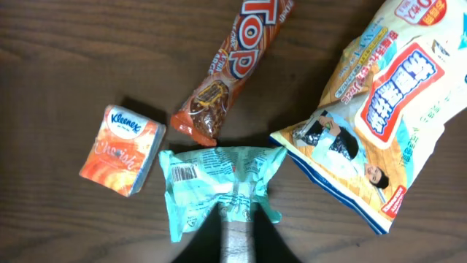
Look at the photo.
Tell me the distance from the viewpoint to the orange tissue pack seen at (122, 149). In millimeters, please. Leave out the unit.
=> 213
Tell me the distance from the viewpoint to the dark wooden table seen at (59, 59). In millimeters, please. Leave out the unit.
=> 249
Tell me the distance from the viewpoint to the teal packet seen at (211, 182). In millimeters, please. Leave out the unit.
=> 209
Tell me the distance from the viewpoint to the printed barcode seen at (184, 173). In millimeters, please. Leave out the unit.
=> 214
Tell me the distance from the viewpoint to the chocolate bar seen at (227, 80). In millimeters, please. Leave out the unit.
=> 219
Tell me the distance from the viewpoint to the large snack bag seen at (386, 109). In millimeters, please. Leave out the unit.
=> 201
